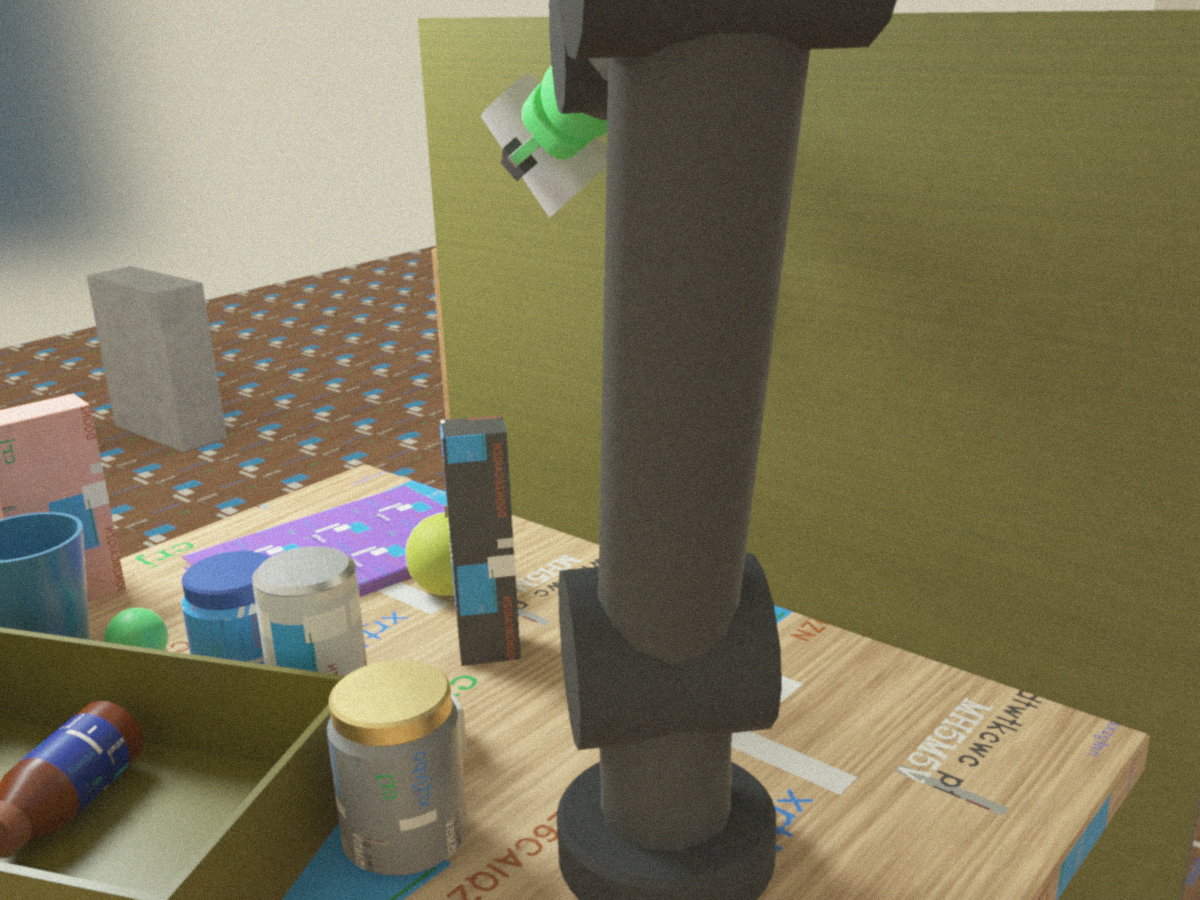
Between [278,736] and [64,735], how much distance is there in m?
0.127

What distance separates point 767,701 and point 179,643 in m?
0.527

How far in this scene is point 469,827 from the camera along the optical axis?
71.5cm

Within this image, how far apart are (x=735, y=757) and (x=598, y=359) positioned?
51.6cm

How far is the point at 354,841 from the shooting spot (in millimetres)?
672

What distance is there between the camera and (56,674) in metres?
0.802

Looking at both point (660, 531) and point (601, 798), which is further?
point (601, 798)

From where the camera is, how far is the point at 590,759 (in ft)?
2.540

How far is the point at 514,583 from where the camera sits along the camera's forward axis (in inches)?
34.14

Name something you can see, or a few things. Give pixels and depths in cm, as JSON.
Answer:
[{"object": "bottle", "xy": [66, 773], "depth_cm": 70.8}, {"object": "jar", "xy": [397, 767], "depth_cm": 64.5}]

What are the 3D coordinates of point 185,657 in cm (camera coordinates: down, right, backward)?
(13.3, -26.6, -76.4)

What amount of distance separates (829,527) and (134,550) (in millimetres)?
2601

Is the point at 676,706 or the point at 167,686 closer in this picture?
the point at 676,706

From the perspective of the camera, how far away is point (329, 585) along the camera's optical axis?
0.755 metres

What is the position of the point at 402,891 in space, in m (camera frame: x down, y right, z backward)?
(0.247, -0.111, -0.666)

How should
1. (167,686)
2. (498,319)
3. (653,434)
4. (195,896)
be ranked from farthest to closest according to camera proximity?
(498,319) → (167,686) → (195,896) → (653,434)

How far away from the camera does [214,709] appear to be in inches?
30.41

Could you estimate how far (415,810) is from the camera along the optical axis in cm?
65.8
